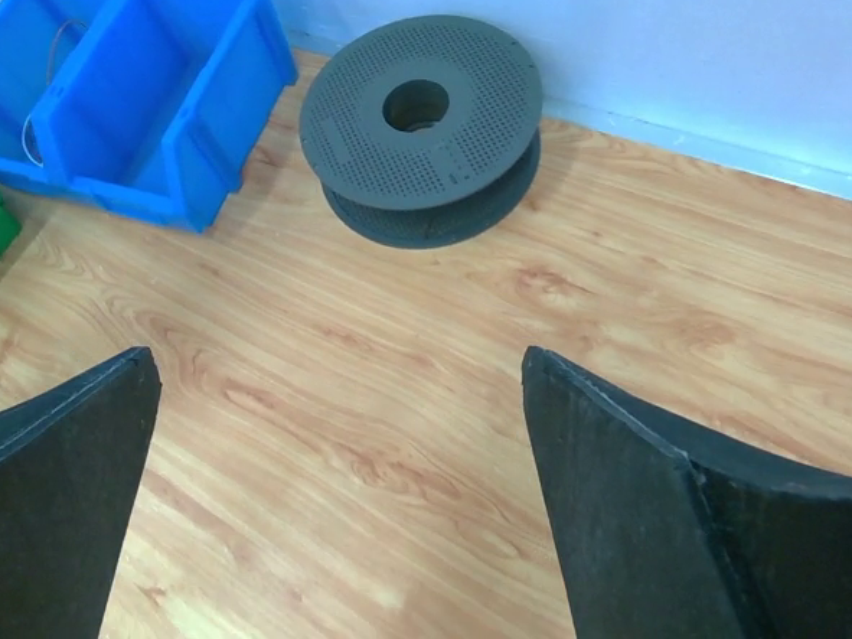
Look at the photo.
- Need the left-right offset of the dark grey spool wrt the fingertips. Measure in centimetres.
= right: 7.3
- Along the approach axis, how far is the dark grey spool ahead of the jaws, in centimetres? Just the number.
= 37.0
